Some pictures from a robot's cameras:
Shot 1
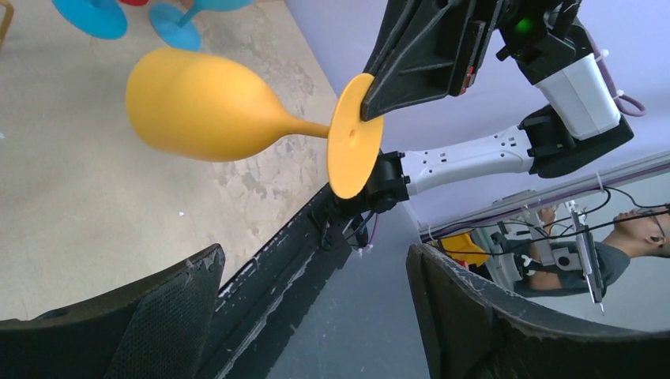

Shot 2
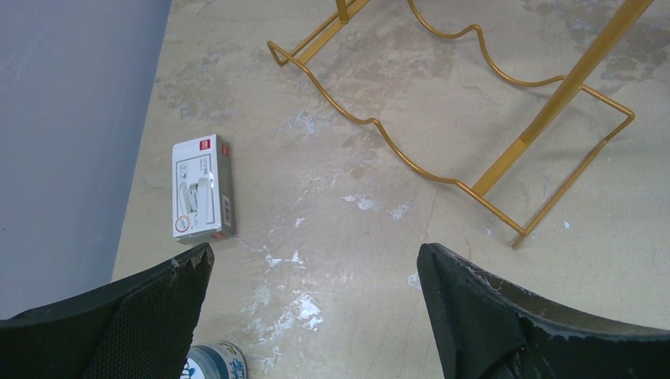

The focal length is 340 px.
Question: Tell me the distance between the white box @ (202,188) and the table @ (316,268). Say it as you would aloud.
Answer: fifteen centimetres

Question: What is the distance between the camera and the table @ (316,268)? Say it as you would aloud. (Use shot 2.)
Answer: thirty-five centimetres

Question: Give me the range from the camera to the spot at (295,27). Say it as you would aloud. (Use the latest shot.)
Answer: forty-four centimetres

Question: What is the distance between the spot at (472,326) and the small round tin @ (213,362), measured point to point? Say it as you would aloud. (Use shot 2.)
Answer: twenty-five centimetres

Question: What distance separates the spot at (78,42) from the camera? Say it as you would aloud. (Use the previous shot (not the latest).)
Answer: thirty-six centimetres

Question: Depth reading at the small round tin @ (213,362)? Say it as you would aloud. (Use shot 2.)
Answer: twenty-eight centimetres

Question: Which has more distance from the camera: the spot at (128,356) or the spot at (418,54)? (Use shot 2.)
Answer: the spot at (418,54)

